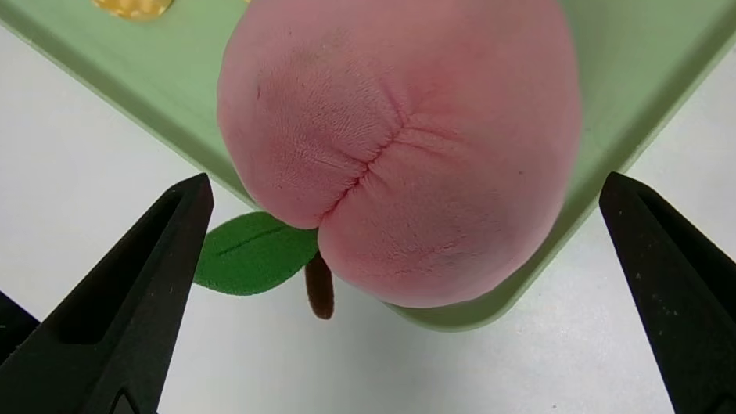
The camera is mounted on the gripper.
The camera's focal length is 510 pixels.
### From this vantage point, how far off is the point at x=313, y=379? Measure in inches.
9.7 in

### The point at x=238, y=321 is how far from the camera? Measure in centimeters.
25.0 cm

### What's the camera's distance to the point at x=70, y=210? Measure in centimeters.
25.7 cm

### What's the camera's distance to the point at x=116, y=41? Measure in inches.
9.3 in

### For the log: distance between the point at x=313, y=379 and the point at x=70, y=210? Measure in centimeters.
15.0 cm

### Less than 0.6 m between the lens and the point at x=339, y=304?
yes

